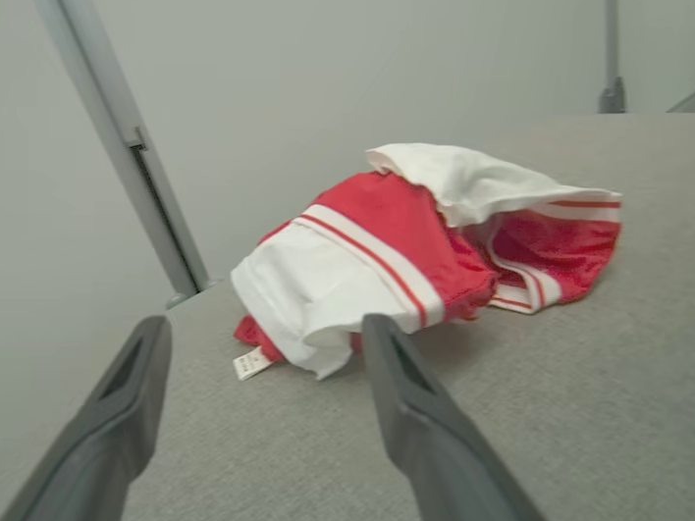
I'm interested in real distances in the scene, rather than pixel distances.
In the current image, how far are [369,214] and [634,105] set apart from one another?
110.0cm

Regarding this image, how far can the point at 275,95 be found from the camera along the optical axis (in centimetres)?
73.3

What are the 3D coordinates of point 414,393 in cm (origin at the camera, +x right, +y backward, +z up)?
(1.2, -8.4, -2.3)

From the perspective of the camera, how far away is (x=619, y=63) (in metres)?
1.08

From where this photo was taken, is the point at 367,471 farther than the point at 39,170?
No

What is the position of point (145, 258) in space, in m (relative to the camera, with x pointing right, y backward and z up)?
(-0.308, -0.703, 0.003)

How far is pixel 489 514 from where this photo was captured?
0.06 metres

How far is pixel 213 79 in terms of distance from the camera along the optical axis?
2.235 ft

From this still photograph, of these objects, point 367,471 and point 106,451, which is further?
point 367,471

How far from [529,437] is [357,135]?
66.8cm

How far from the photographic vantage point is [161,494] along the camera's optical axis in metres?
0.23

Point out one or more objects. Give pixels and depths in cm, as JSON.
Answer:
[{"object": "garment", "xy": [398, 243], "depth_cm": 27.9}]

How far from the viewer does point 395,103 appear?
842mm

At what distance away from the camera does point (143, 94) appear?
638mm

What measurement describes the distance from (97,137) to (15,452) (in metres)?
0.47

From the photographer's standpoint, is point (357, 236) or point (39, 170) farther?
point (39, 170)

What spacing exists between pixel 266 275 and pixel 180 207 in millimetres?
462

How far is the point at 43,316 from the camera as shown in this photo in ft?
2.09
